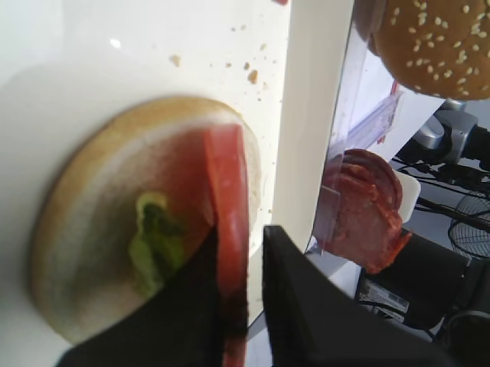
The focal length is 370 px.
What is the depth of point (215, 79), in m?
0.137
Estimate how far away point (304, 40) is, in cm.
16.4
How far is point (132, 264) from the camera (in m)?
0.118
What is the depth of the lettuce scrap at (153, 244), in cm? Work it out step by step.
True span ≈ 1.6 cm
Opposite edges: (129, 246), (183, 242)
Span in the image = √((183 - 129)² + (246 - 242)²) = 54 px
Depth = focal length × true span / span in the image = 370 × 1.6 / 54 = 11.0 cm
